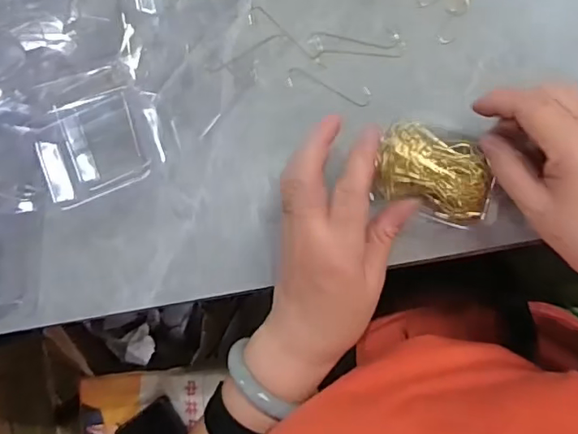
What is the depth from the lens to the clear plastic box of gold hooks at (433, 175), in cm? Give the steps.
Edge pixels: (378, 157), (493, 190)
True size across the line of sight ≈ 7.9 cm
Size in the image = sqrt((493 - 378)^2 + (190 - 157)^2) = 120 px
Focal length ≈ 540 px
Depth = focal length * true size / size in the image = 540 * 7.9 / 120 = 35.5 cm
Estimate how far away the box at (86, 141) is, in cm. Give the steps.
Edge pixels: (39, 166), (139, 133)
True size across the line of sight ≈ 7.6 cm
Size in the image = sqrt((139 - 39)^2 + (166 - 133)^2) = 105 px
Depth = focal length * true size / size in the image = 540 * 7.6 / 105 = 39.1 cm
